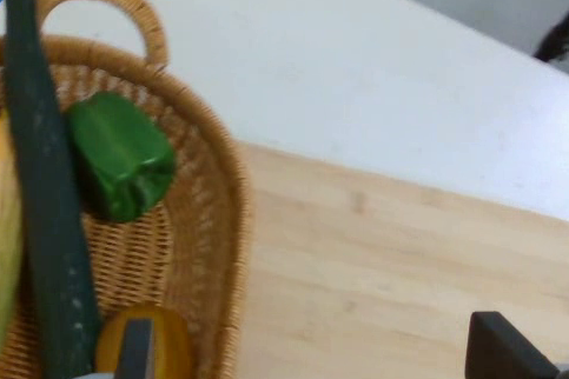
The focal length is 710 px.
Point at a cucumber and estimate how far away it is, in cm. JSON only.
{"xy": [67, 314], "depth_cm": 43.7}
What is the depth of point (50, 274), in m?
0.44
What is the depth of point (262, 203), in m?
0.57
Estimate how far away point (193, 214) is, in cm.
53.9
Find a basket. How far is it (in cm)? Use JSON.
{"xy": [180, 258], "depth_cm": 52.5}
